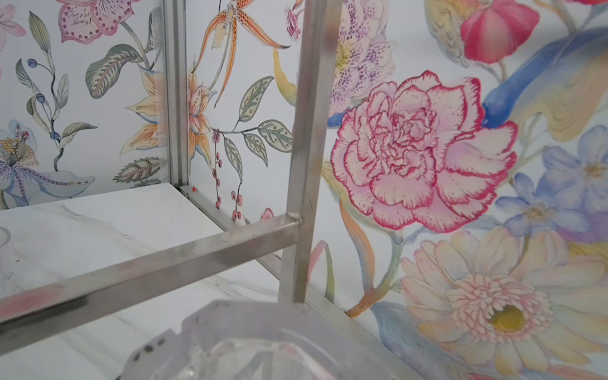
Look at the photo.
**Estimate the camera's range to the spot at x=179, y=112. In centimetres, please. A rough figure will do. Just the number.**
59

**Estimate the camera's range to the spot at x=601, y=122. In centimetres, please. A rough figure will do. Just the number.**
23

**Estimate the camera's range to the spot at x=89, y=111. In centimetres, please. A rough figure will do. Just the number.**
51

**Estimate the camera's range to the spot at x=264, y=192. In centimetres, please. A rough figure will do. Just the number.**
47

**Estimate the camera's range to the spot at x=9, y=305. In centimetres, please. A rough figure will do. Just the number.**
9

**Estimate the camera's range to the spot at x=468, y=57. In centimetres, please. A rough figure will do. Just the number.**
27

